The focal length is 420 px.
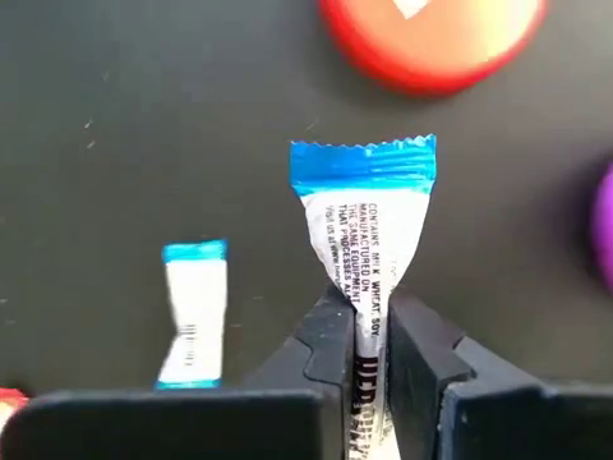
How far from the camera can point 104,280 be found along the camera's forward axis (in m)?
0.254

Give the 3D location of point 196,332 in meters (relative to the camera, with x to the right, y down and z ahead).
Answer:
(-0.064, 0.060, 0.244)

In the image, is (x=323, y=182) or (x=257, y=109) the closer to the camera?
(x=323, y=182)

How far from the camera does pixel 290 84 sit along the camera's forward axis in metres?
0.265

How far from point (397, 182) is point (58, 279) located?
23.7cm

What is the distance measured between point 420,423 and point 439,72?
9.10 inches

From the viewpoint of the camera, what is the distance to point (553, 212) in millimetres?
289

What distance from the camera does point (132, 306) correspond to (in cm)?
25.7

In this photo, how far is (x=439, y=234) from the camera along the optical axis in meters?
0.279

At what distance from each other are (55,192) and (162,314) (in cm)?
9.5

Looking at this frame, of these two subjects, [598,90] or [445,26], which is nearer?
[445,26]

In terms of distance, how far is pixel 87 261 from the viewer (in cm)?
25.3

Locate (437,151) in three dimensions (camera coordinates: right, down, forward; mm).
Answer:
(89, -54, 277)

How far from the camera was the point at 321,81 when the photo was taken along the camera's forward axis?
0.267 metres

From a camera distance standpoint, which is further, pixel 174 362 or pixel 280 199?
pixel 280 199

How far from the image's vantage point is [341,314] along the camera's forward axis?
0.083 metres

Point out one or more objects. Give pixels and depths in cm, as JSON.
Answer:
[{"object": "blue-and-white candy", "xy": [362, 224], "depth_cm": 8.7}]

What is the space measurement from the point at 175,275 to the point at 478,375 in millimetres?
217
